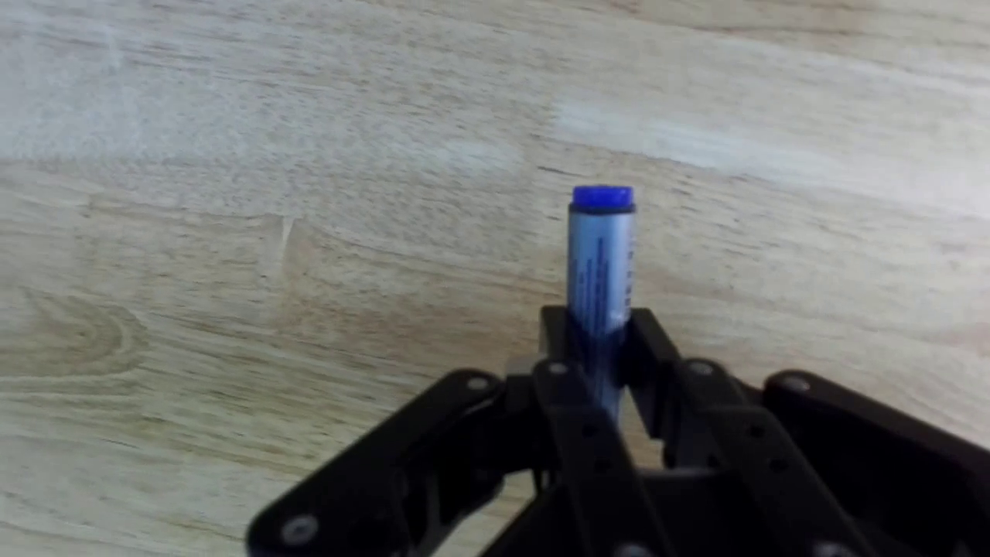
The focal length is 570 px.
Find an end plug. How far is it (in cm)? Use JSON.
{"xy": [602, 198], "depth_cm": 15.5}
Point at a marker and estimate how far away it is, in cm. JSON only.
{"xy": [600, 271], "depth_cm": 15.6}
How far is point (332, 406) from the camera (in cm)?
24.3
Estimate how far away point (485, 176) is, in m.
0.231
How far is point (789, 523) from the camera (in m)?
0.075
